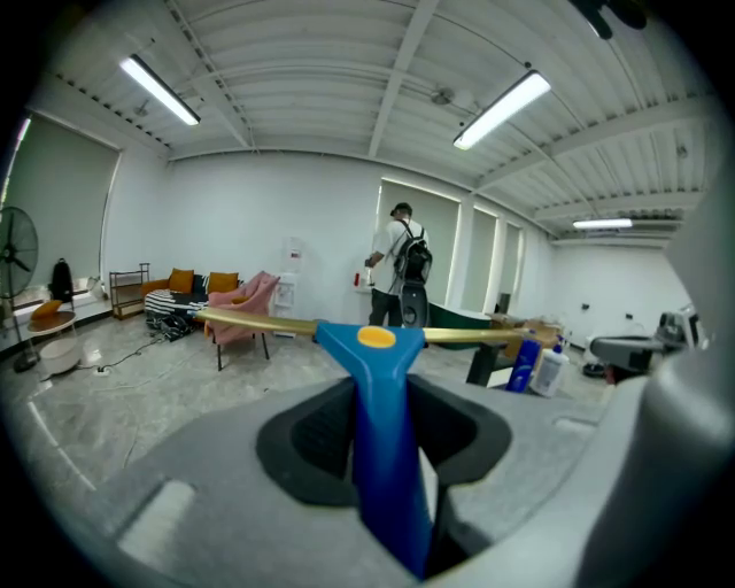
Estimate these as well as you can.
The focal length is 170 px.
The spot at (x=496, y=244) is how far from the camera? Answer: 3051 mm.
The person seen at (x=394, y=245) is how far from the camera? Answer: 1568 mm.
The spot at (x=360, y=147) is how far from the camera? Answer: 2048 mm.
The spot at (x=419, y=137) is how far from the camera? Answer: 1742 mm.
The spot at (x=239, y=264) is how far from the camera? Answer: 2150 mm.
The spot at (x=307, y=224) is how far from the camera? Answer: 2284 mm.
